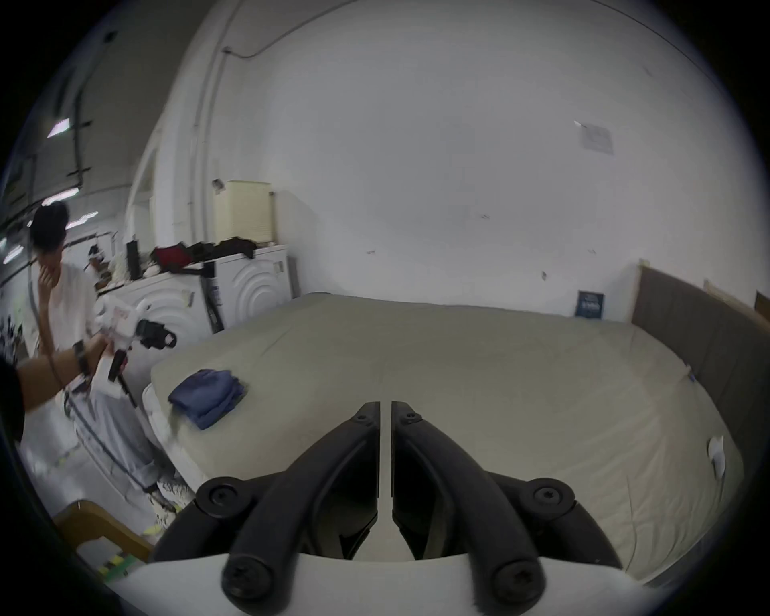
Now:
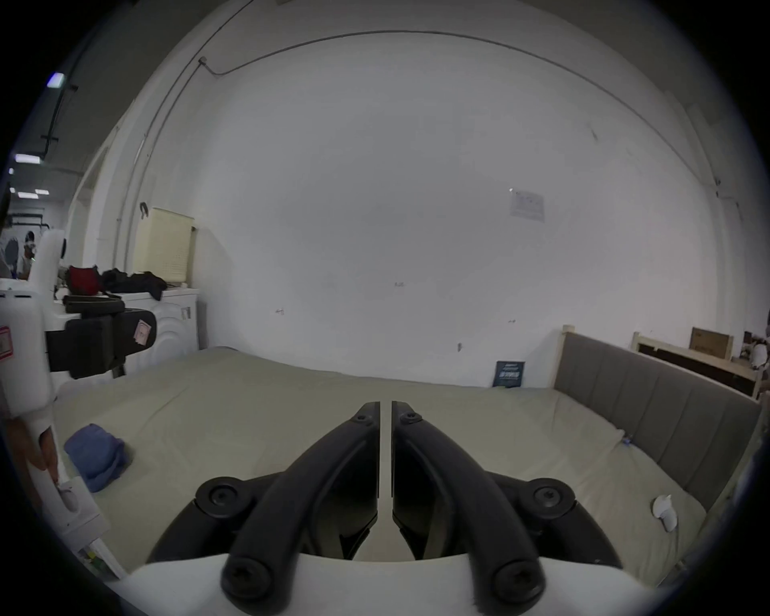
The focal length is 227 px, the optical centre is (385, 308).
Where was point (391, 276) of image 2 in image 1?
[474, 209]
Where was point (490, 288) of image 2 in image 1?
[568, 218]
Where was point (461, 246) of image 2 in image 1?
[537, 177]
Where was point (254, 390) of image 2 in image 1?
[357, 320]
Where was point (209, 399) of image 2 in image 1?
[317, 332]
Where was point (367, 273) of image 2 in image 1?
[452, 207]
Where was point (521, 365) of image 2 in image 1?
[601, 297]
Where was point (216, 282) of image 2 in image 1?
[302, 235]
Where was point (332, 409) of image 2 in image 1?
[432, 330]
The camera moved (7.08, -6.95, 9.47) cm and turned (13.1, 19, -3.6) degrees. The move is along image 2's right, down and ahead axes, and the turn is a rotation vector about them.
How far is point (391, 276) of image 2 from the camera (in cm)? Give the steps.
Same point in image 1: (474, 209)
Lens distortion: too large to triangulate
Depth ~ 110.7 cm
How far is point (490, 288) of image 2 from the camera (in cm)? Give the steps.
Same point in image 1: (568, 218)
Lens distortion: too large to triangulate
Depth ~ 106.6 cm
